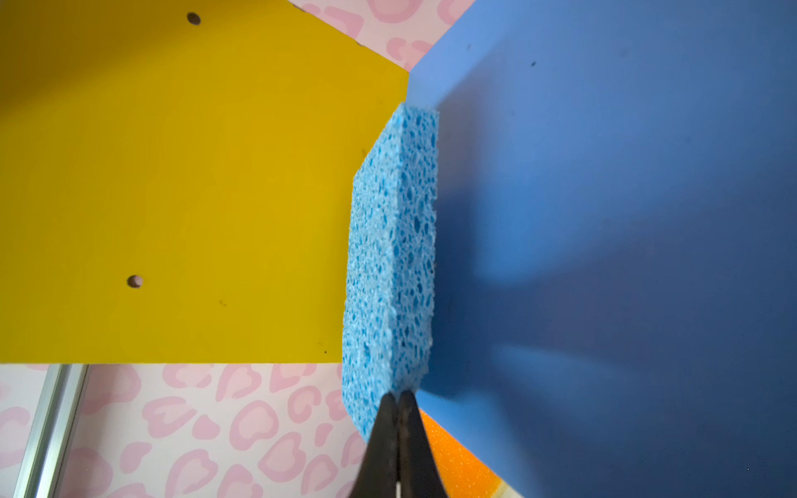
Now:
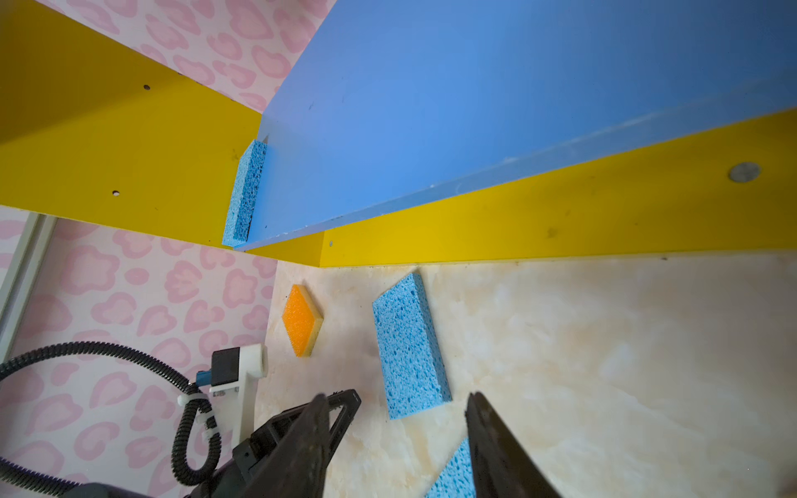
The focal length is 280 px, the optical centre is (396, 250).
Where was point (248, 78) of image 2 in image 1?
[350, 30]
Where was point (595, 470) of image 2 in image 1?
out of view
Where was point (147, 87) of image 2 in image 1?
[196, 19]
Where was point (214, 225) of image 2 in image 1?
[333, 319]
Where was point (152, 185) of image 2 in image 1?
[213, 252]
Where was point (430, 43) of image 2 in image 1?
out of view
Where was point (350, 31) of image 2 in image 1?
out of view
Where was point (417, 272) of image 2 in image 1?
out of view
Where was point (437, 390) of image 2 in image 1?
out of view
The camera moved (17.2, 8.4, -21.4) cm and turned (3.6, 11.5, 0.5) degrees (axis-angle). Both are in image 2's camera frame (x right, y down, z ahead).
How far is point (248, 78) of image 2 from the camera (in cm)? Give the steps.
Match in image 1: (350, 30)
Lens distortion: small, but non-square pixels can throw off triangulation
Estimated depth: about 59.1 cm
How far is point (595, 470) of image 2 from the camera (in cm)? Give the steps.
Match in image 1: out of view, so can't triangulate
Estimated depth: about 16.5 cm
